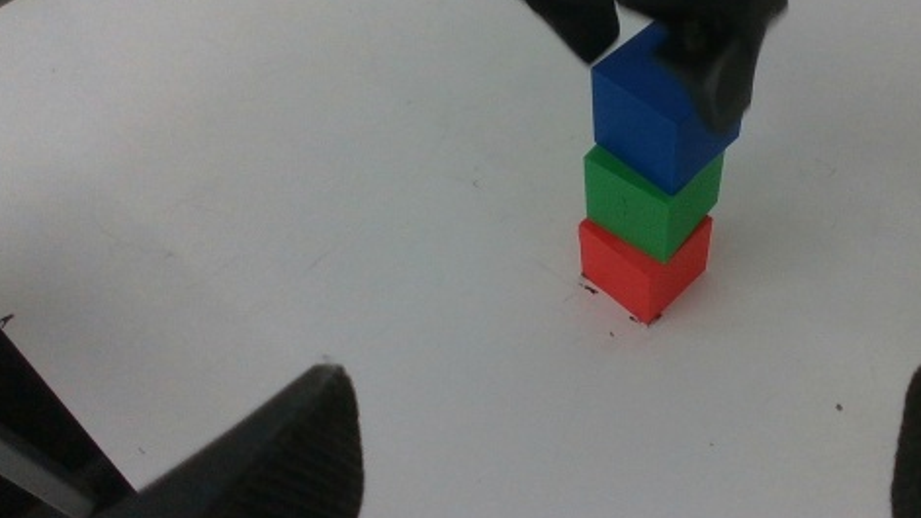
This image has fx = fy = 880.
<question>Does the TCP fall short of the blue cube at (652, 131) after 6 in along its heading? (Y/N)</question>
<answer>Y</answer>
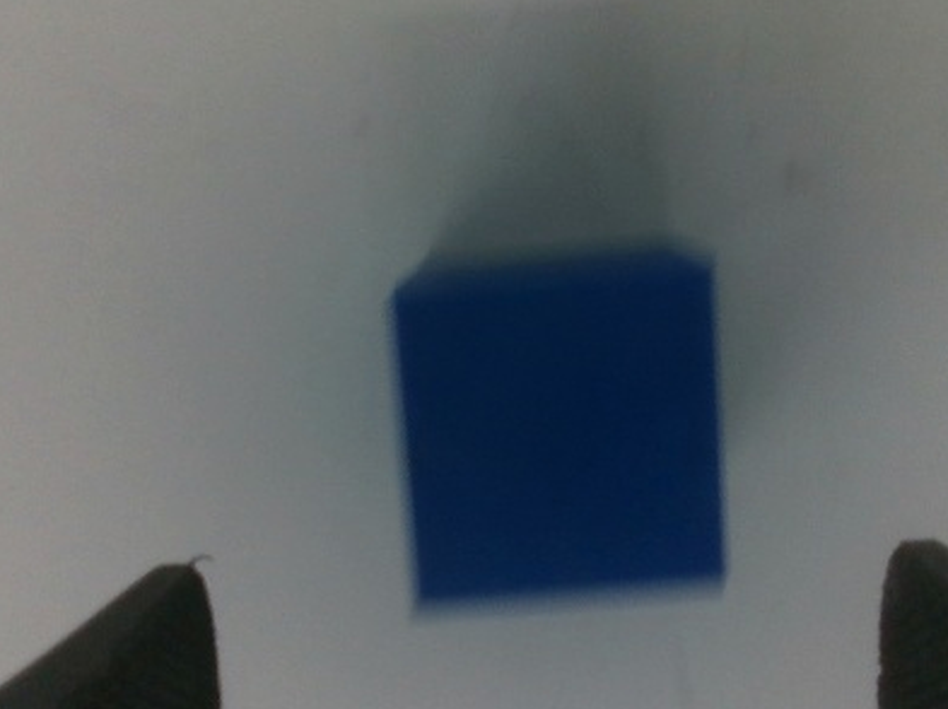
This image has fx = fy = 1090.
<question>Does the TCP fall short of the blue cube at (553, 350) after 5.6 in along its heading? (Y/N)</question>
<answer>N</answer>
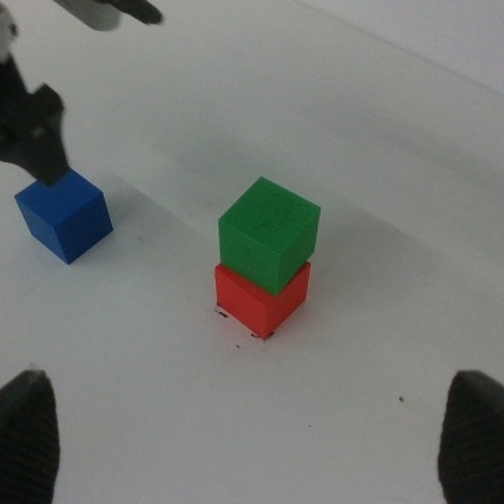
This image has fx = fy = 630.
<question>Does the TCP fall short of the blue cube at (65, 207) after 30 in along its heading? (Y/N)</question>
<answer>N</answer>
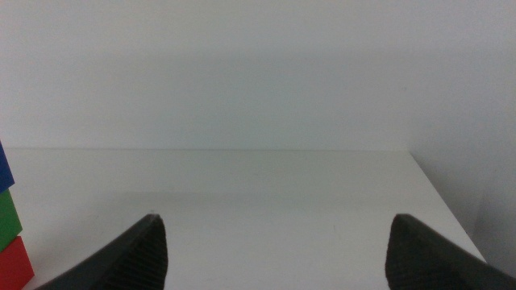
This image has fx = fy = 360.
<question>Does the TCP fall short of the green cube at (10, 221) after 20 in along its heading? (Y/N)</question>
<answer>N</answer>
